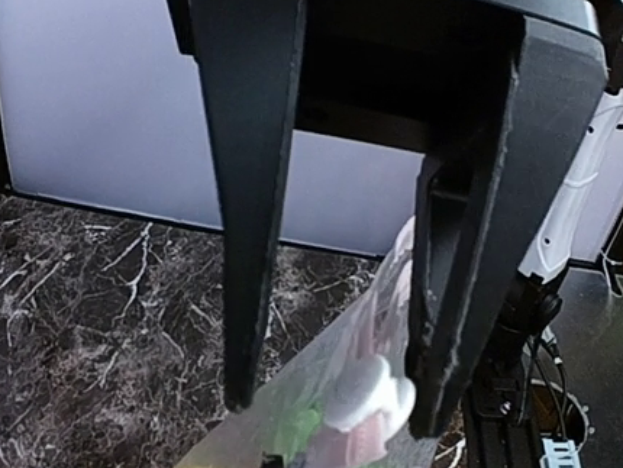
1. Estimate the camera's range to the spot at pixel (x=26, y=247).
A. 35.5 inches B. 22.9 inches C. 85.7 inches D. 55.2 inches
B
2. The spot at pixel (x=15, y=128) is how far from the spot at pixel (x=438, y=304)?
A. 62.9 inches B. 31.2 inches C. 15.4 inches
B
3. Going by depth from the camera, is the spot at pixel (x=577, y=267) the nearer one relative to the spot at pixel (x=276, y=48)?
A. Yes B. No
B
